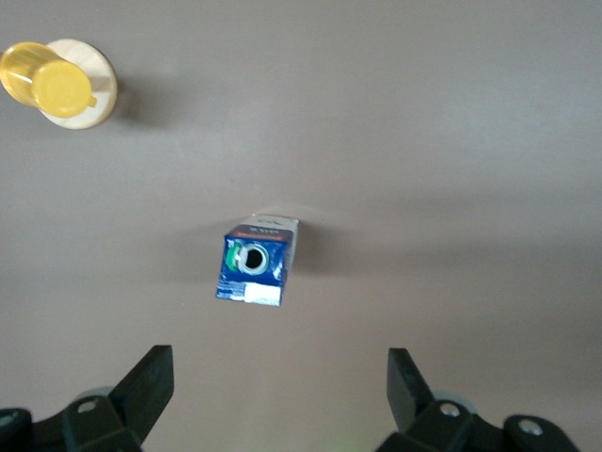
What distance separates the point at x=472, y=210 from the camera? 22.9 in
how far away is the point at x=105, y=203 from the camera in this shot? 23.6 in
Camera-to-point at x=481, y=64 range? 21.5 in
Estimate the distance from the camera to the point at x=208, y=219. 23.6 in
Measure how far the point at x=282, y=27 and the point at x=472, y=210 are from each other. 16.1 in
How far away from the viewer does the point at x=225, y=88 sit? 22.2 in
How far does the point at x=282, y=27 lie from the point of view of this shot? 21.5 in
